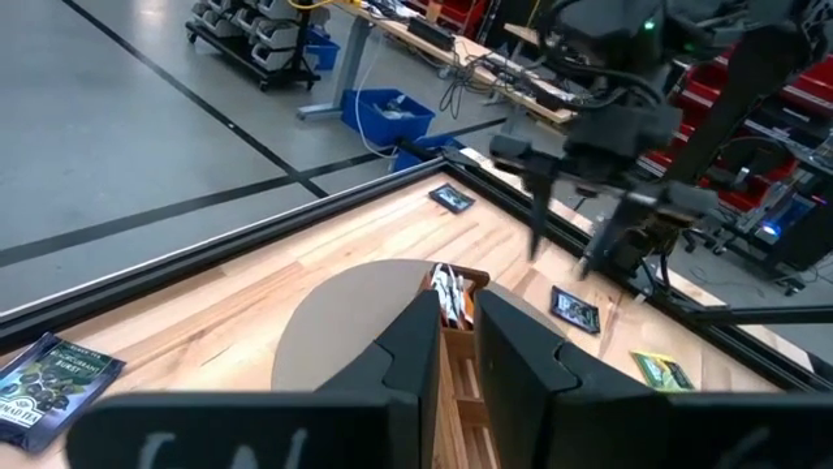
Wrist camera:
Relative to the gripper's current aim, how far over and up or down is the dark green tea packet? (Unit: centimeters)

Jog 28 cm left and 15 cm down.

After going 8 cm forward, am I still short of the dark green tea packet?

Yes

